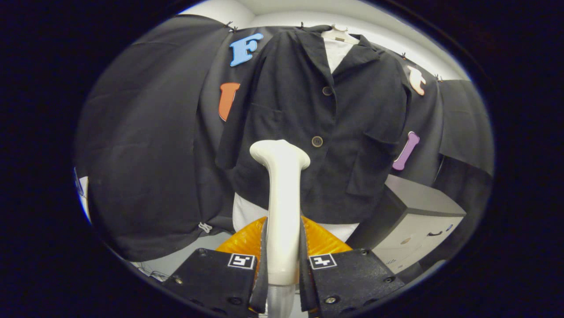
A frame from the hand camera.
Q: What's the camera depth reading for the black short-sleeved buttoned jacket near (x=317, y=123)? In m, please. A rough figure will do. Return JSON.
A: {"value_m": 0.28}
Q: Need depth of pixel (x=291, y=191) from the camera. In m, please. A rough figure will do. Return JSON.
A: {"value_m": 0.13}
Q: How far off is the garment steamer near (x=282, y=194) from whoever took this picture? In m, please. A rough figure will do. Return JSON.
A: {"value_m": 0.13}
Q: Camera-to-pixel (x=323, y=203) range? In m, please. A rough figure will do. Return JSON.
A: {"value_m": 0.29}
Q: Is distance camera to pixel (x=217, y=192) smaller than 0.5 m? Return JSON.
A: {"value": false}
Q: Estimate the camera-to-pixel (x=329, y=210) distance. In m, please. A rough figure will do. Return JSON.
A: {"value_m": 0.29}
